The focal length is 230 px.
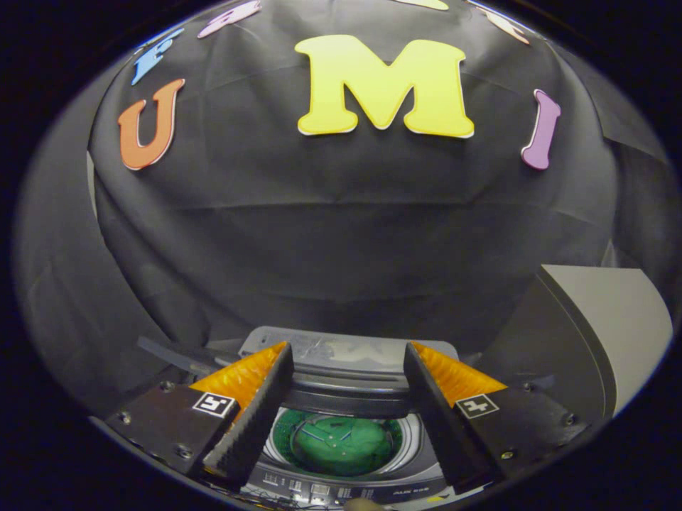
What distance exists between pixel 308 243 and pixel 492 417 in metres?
0.559

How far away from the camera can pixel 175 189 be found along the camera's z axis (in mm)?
501

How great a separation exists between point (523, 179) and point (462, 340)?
732 millimetres

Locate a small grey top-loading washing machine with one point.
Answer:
(347,489)

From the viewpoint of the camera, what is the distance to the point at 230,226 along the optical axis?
566 millimetres

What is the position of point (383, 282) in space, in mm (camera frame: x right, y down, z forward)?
(121, 86, 646)

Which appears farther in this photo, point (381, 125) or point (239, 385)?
point (381, 125)

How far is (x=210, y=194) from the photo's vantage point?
0.511 metres

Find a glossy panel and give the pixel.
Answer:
(347,355)

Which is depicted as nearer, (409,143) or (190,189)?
(409,143)

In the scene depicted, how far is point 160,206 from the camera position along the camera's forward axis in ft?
1.746

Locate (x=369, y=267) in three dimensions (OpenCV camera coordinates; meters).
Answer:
(0.075, 0.038, 0.620)

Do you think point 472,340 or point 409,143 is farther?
point 472,340

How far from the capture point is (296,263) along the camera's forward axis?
24.63 inches

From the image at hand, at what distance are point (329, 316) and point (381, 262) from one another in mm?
288

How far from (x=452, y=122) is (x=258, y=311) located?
0.853 metres

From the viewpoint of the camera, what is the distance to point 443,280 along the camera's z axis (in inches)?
25.29

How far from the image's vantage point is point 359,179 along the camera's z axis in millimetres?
472

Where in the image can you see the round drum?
[337,444]

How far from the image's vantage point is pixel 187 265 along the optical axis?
665mm
